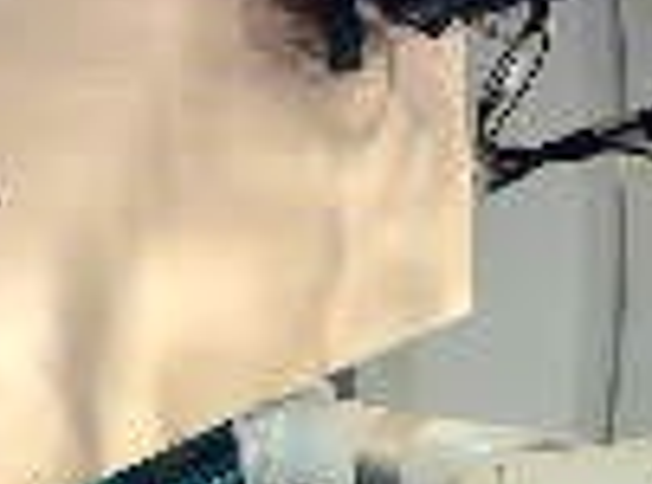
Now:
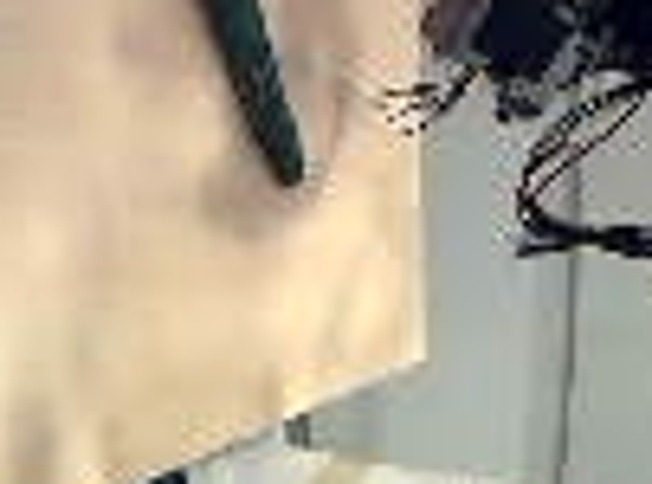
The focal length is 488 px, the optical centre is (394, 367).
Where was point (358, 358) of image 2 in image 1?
[409, 303]
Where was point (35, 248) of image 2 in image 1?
[73, 197]
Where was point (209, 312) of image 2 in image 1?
[255, 261]
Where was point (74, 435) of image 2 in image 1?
[120, 386]
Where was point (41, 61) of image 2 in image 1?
[71, 8]
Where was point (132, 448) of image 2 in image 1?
[181, 398]
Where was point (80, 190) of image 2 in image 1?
[118, 136]
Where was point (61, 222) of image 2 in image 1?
[99, 170]
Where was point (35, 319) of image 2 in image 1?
[76, 270]
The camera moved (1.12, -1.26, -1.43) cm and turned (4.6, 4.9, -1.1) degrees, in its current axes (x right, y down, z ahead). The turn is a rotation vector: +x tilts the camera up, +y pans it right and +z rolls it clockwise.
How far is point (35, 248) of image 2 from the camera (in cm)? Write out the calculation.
Match in image 1: (73, 197)
Lens distortion: too large to triangulate
Estimated depth ≈ 26.0 cm
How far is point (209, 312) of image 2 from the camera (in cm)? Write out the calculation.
Match in image 1: (255, 261)
Lens distortion: too large to triangulate
Estimated depth ≈ 39.9 cm
